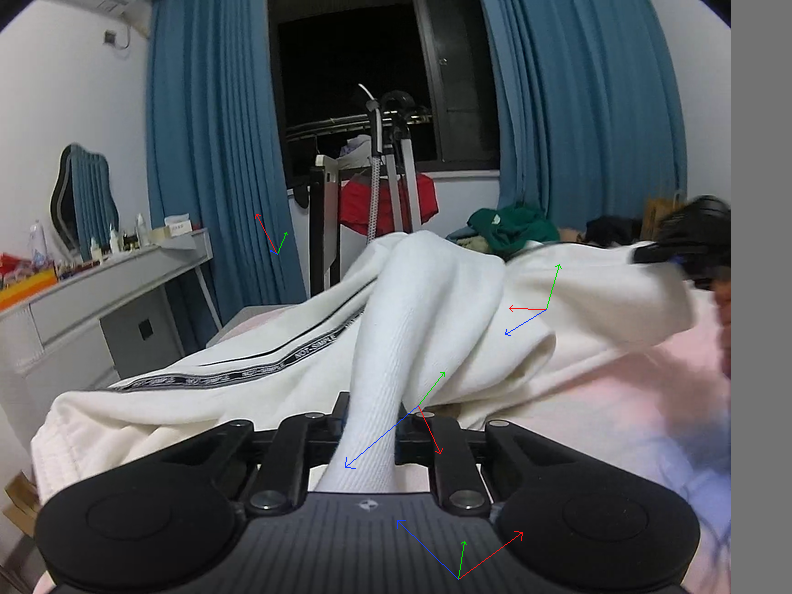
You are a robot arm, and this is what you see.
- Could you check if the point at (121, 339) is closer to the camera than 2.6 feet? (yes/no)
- no
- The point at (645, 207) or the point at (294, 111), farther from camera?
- I think the point at (294, 111).
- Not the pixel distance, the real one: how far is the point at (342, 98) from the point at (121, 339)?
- 6.2 feet or so.
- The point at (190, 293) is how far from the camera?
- 6.2 feet.
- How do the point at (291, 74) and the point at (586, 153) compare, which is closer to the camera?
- That would be the point at (586, 153).
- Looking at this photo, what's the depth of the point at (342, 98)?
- Somewhere near 5.8 feet.
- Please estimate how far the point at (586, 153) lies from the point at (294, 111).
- That's roughly 5.7 feet.
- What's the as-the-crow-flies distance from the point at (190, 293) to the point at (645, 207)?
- 9.0 feet
